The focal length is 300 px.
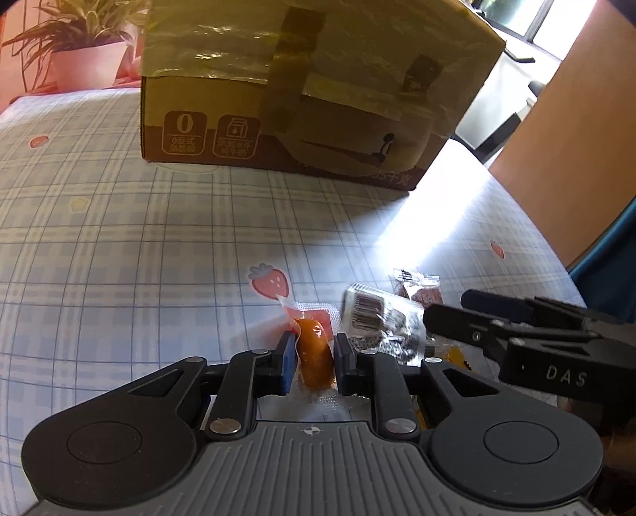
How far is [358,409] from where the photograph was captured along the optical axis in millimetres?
158

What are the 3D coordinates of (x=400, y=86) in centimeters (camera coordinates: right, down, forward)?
(7.5, -15.4, 20.9)

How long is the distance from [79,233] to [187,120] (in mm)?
120

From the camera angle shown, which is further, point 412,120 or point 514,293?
point 514,293

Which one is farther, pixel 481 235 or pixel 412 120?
pixel 481 235

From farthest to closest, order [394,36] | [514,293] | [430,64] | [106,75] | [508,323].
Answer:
[106,75] → [514,293] → [430,64] → [394,36] → [508,323]

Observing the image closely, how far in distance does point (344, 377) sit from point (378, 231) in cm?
18.5

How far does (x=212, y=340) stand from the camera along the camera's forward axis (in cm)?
15.6

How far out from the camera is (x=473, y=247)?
0.304 meters

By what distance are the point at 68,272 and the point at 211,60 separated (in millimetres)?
174

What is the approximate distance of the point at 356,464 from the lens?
0.158 feet

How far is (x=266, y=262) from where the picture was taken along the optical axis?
0.661 feet

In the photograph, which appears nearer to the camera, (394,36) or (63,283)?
(63,283)

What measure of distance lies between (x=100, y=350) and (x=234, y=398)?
11.2 cm

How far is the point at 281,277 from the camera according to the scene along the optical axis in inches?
7.79

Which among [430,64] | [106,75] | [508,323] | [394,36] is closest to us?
[508,323]

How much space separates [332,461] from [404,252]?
22.7 centimetres

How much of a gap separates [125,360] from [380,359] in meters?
0.129

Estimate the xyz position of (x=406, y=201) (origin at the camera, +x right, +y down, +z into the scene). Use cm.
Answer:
(10.4, -7.5, 31.1)

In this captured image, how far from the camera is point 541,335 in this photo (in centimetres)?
10.9

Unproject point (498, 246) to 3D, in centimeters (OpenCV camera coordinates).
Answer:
(24.3, -2.9, 33.2)

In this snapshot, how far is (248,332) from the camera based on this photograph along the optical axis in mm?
167

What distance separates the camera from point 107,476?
0.119 ft
